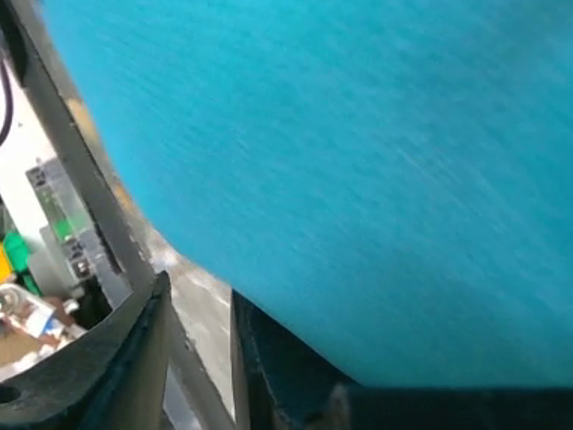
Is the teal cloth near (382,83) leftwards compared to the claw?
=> no
